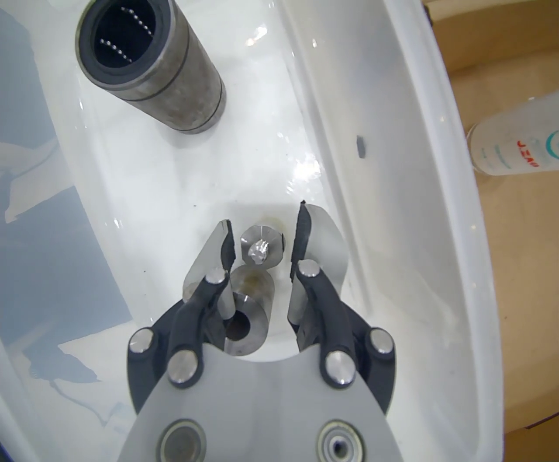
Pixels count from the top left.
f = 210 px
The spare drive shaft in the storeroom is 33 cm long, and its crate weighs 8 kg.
1. Is the larger grey cylindrical bearing at [150, 65] farther from the camera than the short hollow steel sleeve at [246, 316], or is it the other way around? Return JSON.
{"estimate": "short hollow steel sleeve"}
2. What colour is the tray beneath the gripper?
White
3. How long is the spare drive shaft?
33 cm
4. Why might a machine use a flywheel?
A flywheel stores rotational energy and helps keep the machine's speed steady.
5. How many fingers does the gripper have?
Two fingers
6. What's the distance from my viewpoint to point [399, 136] (cm)? Round it. Return JSON.
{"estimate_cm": 6}
7. Please tell me the depth of point [181, 194] as seen from the camera. I need it in cm. Round it. Return JSON.
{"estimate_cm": 16}
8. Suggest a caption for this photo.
A robot gripper reaches for small metal parts in a shiny plastic tray.
